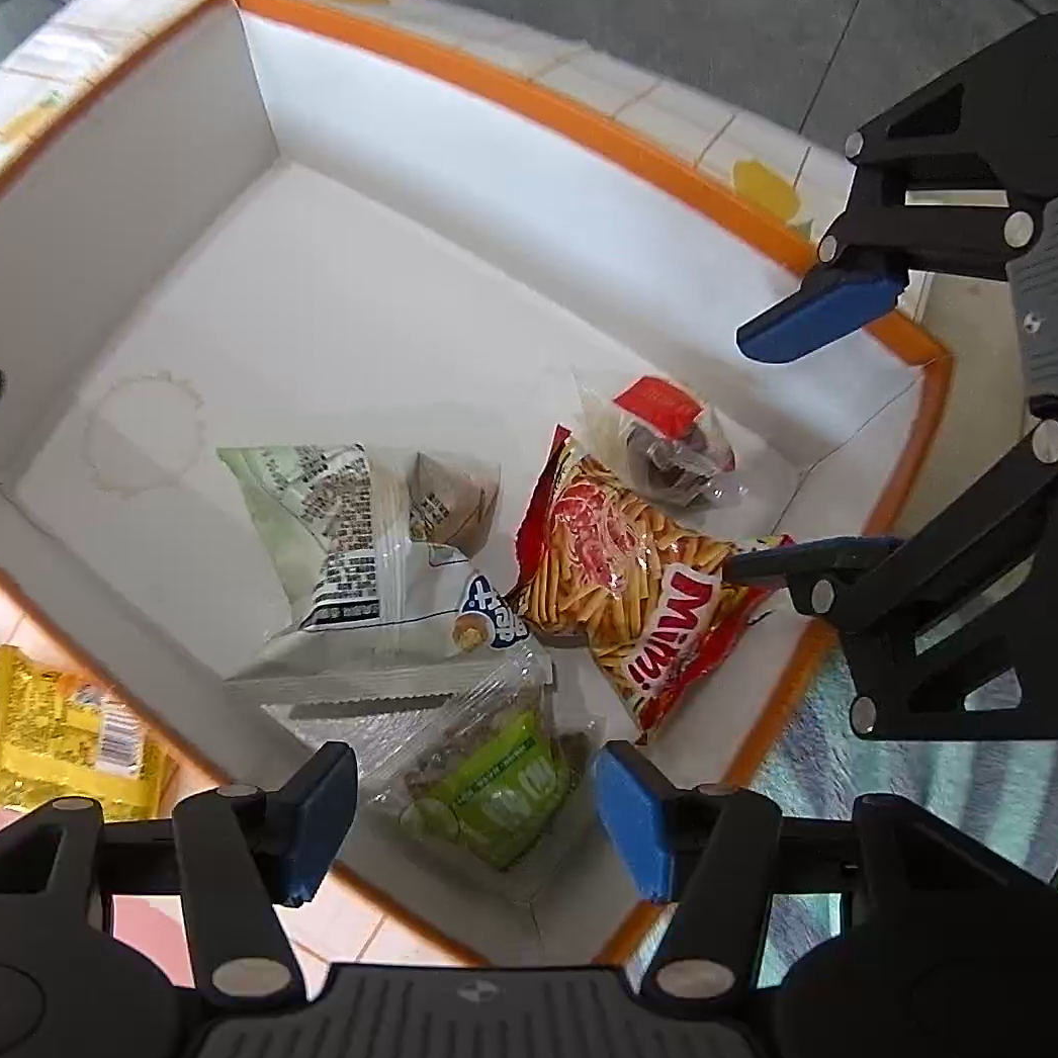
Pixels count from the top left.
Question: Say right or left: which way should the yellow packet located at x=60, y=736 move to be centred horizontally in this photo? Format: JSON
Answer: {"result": "right"}

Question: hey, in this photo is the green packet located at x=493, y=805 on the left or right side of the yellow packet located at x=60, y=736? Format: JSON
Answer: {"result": "right"}

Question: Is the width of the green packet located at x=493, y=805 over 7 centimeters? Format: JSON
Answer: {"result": false}

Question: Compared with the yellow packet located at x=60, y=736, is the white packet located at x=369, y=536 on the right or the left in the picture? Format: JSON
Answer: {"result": "right"}

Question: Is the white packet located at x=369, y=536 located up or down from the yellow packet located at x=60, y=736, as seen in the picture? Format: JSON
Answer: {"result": "up"}

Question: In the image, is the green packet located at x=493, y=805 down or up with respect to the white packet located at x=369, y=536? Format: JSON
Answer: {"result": "down"}

